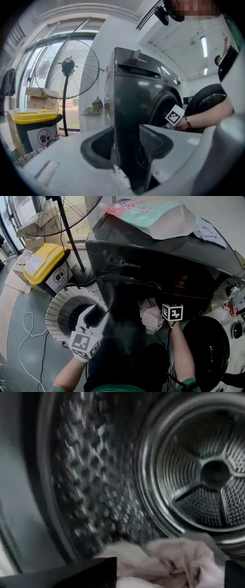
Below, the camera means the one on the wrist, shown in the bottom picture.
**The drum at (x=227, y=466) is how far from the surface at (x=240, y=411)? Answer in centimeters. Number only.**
17.0

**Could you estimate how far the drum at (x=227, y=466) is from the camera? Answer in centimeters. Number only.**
29.9

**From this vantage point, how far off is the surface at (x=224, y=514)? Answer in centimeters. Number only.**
31.7

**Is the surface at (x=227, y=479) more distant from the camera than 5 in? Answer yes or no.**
Yes.

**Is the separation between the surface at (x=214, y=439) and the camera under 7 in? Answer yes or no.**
No.

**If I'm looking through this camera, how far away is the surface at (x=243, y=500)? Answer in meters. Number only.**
0.273

